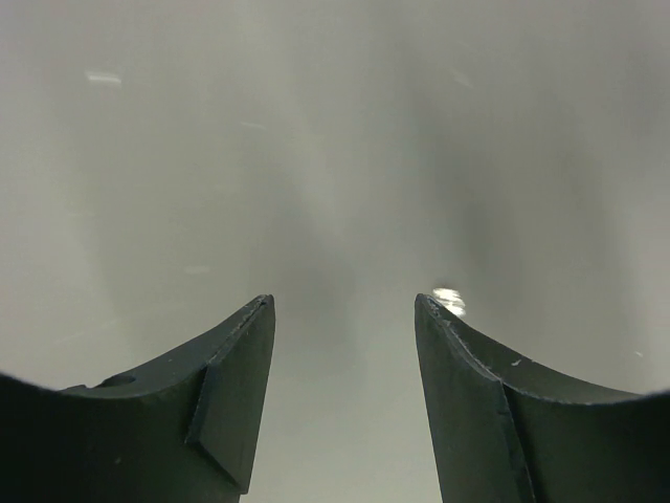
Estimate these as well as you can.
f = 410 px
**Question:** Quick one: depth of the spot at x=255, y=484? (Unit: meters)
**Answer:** The camera is 0.222 meters from the spot at x=255, y=484.

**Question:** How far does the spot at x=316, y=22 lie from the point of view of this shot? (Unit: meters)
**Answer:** It's about 0.198 meters away.

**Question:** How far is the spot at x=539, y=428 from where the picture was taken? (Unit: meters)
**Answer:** Estimated at 0.053 meters.

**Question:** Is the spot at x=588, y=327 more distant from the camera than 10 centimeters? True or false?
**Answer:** True.

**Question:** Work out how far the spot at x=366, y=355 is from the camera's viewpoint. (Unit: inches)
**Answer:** 8.5 inches from the camera.

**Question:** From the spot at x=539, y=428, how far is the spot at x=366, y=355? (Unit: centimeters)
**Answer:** Close to 16.7 centimeters.

